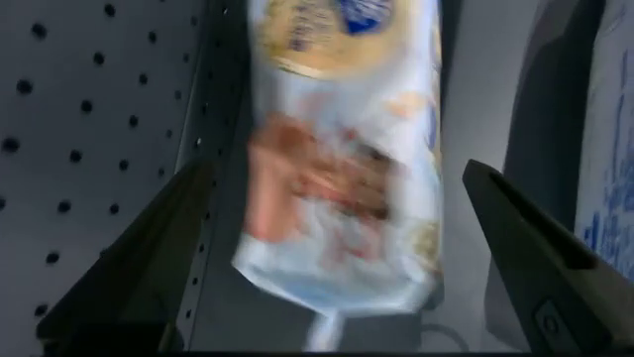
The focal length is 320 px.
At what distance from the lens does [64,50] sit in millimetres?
157

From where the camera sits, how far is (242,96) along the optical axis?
0.890ft

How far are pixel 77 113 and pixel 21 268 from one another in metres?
0.078

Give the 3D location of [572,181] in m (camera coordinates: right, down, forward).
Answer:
(0.139, -0.001, 0.174)

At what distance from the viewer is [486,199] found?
10.9 centimetres

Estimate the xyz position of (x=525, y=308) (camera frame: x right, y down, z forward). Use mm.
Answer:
(57, 34, 88)

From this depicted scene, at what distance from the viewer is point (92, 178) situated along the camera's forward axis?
17.6 centimetres

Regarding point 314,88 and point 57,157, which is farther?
point 57,157

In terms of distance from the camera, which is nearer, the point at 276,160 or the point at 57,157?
the point at 276,160

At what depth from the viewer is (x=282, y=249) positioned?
0.117 m

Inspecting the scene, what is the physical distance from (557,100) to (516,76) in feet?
0.083

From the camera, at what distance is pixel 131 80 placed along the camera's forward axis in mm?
187

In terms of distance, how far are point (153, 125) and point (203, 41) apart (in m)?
0.072

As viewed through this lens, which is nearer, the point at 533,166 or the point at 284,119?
the point at 284,119

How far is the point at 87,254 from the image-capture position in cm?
17.8

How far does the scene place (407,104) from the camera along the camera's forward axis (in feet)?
0.376

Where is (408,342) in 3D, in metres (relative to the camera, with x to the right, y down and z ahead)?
(0.056, 0.094, 0.192)

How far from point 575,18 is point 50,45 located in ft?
0.899

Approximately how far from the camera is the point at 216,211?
260 millimetres

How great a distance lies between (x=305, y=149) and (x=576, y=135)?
15.8 cm

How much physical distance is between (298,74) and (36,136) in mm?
128
